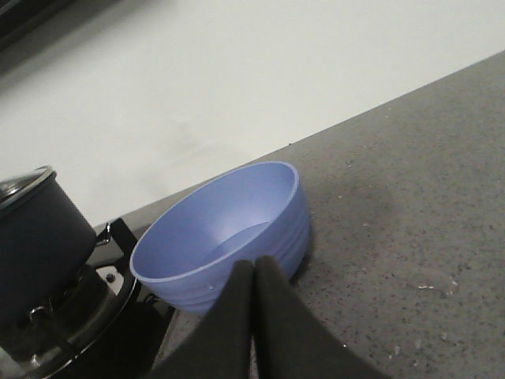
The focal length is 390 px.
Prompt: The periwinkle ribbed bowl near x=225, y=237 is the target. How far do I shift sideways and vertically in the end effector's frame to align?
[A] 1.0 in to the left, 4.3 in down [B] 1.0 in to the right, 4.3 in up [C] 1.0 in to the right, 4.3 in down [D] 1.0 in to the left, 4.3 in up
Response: A

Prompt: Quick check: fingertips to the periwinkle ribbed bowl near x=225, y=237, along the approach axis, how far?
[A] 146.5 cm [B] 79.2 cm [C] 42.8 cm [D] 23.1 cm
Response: D

